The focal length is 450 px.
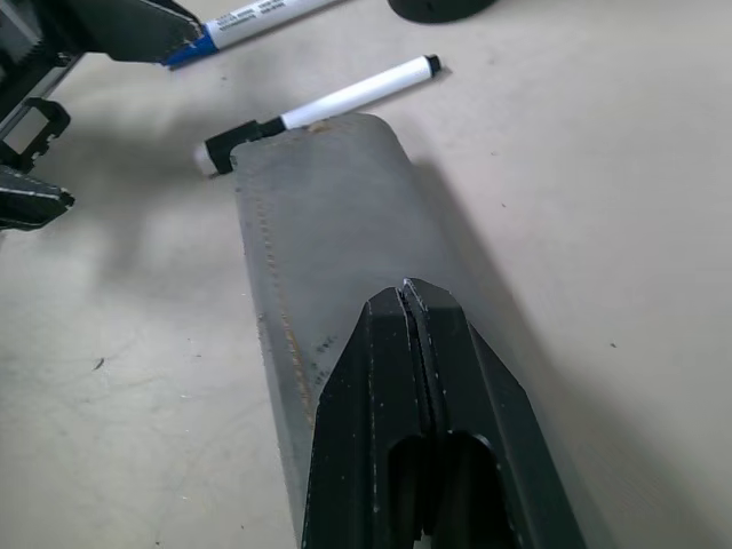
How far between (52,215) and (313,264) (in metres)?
0.078

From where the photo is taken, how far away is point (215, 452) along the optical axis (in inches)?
5.44

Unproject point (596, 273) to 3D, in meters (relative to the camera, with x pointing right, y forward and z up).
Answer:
(0.074, 0.141, -0.002)

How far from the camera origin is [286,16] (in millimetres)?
263

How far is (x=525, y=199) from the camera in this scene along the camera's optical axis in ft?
0.532

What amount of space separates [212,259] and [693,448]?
6.44 inches

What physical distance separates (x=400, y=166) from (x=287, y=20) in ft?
0.587

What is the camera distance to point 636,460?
111 mm

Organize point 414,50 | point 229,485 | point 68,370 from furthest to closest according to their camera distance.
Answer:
point 414,50, point 68,370, point 229,485

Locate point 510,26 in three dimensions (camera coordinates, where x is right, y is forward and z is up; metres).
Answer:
(0.073, 0.217, 0.115)

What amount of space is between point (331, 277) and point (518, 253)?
7.1 cm

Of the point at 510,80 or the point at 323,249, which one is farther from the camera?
the point at 510,80

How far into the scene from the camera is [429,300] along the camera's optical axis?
0.282ft

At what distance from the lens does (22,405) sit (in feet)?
0.538

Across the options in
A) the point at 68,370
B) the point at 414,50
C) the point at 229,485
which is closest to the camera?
the point at 229,485

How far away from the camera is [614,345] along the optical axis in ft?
0.420

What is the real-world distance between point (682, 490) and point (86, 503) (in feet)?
0.538

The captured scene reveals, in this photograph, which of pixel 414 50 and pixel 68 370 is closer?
pixel 68 370

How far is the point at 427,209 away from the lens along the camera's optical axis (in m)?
0.127

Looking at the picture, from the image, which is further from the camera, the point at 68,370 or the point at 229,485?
the point at 68,370

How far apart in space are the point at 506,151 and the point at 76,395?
0.182 meters

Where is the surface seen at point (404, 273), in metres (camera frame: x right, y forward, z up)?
(0.011, 0.112, -0.001)

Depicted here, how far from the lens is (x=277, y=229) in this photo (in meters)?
0.127
